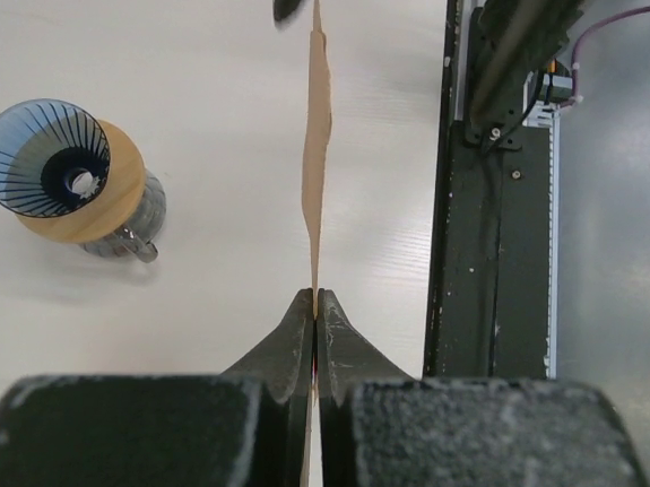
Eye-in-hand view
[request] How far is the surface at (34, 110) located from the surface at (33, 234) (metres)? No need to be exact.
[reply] 0.20 m or so.
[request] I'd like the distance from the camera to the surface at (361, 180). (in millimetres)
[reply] Depth: 519 mm.
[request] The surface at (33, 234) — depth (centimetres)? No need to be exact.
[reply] 49 cm from the camera.
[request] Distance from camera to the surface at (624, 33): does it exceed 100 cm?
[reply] no
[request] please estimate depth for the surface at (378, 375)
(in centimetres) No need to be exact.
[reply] Roughly 8 cm from the viewpoint.
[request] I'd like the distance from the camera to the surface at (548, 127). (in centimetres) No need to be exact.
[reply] Looks like 54 cm.
